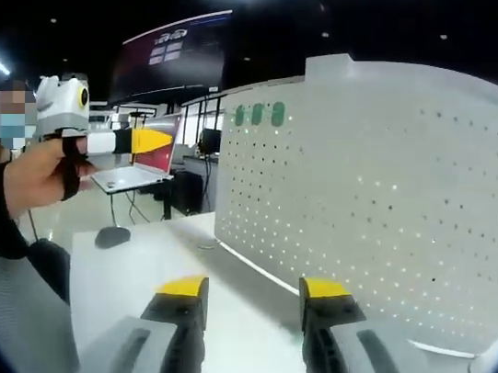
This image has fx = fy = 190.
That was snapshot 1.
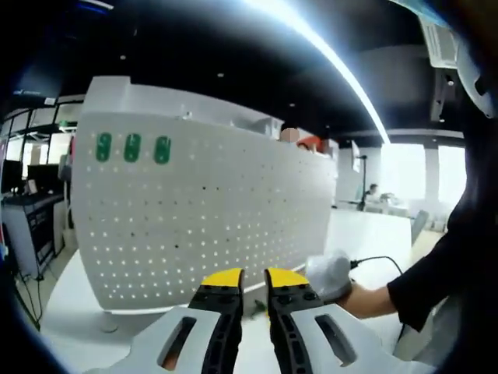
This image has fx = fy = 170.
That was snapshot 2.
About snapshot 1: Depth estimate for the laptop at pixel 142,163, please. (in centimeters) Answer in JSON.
{"result_cm": 79.2}
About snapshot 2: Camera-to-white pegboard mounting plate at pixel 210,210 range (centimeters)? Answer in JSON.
{"result_cm": 29.2}
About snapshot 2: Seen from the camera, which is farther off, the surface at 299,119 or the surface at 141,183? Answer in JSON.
{"result": "surface at 299,119"}
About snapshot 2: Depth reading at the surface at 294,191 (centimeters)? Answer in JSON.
{"result_cm": 42.4}
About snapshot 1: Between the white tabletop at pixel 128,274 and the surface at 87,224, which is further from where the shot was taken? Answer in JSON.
{"result": "surface at 87,224"}
